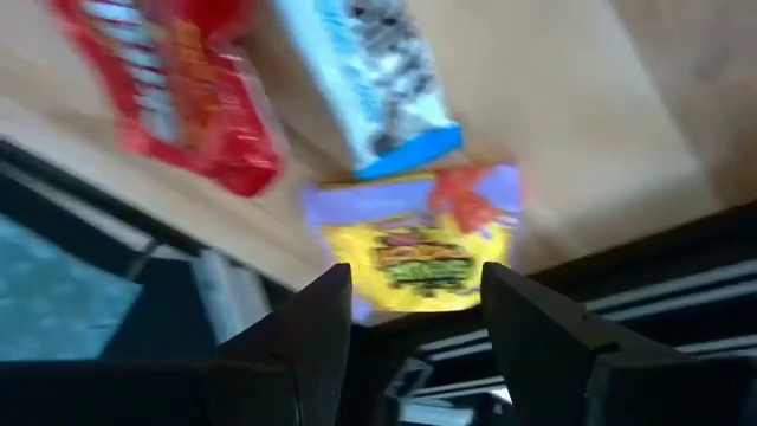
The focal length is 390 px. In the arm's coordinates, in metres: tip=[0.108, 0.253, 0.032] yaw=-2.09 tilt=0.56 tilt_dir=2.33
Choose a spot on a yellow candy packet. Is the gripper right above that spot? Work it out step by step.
Yellow candy packet: pixel (416, 226)
Where the gripper would land: (432, 208)
Offset right in the image ≈ -0.005 m
Offset up in the image ≈ -0.010 m
Image right, in the arm's axes = (cos(yaw), sin(yaw)) = (cos(-2.09), sin(-2.09)) = (-0.496, -0.868)
Image up, in the arm's axes = (-sin(yaw), cos(yaw)) = (0.868, -0.496)
Move = offset right · image right + offset up · image up = -0.005 · (-0.496, -0.868) + (-0.010) · (0.868, -0.496) = (-0.006, 0.009) m
Target = tip + move = (0.108, 0.253) + (-0.006, 0.009) = (0.102, 0.262) m
Distance to move = √((-0.006)² + 0.009²) = 0.011 m
Lined up (within 0.02 m)? 0.011 < 0.02, so yes
